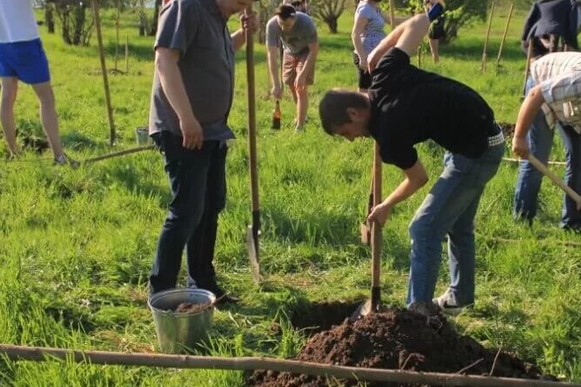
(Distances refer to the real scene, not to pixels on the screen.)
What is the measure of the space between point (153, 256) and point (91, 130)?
14.1ft

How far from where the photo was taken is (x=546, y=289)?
4.07 m

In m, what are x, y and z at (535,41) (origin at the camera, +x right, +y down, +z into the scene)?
(2.77, -1.72, 7.64)

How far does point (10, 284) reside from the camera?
3.93m

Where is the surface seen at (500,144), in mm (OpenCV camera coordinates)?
(1074, -246, 3482)

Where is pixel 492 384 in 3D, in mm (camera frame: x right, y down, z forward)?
(762, 720, 2623)

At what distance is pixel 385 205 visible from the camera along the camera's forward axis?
330 centimetres

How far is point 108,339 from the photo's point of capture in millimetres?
3673

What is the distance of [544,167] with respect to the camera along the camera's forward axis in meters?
4.29

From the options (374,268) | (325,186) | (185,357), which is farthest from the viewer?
(325,186)

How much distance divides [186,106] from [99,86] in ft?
28.0

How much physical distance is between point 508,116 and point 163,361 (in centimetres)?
715

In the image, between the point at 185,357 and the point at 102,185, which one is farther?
the point at 102,185

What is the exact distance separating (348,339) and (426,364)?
13.7 inches

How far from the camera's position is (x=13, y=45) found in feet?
20.2

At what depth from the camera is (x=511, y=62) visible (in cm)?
1578

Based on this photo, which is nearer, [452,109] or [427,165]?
[452,109]

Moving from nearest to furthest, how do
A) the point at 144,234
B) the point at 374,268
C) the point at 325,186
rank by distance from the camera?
the point at 374,268 → the point at 144,234 → the point at 325,186

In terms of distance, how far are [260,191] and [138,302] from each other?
74.9 inches

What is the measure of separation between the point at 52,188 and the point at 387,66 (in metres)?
3.50

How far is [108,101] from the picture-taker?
7.54 m

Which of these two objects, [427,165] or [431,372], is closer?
[431,372]

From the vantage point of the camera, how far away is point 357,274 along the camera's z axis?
4.40 metres
